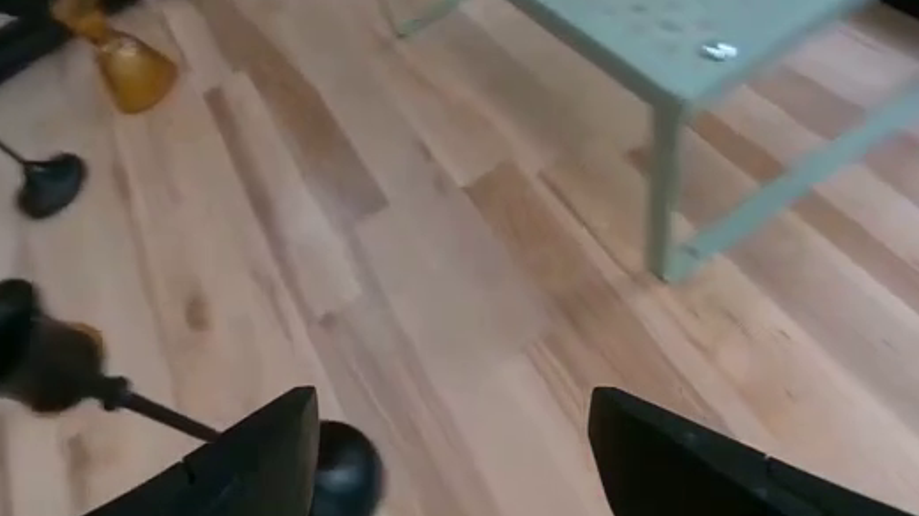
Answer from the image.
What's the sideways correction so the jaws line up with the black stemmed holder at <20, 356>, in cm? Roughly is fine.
Left: 10 centimeters

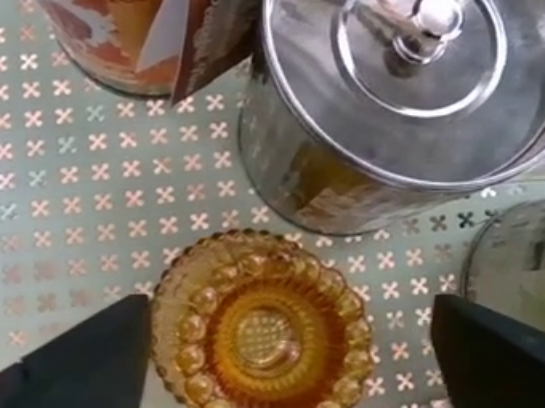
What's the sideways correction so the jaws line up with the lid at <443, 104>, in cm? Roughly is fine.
Right: 3 centimeters

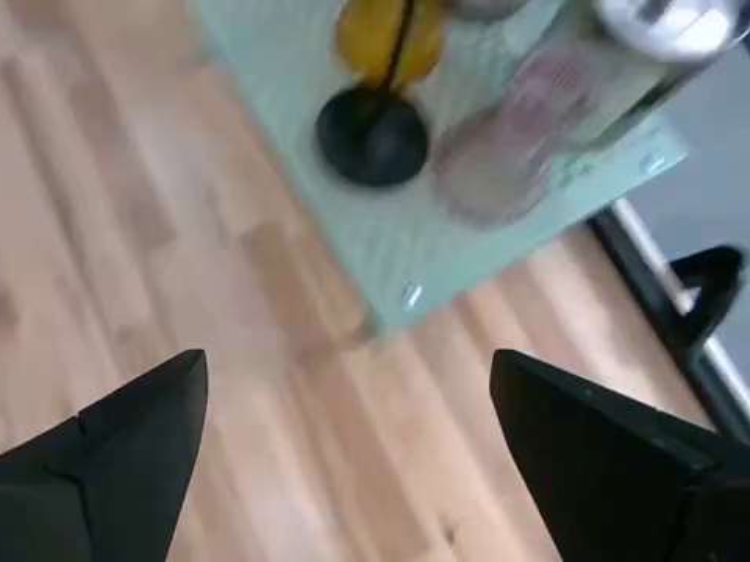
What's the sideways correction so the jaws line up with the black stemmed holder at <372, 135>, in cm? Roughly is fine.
Right: 2 centimeters

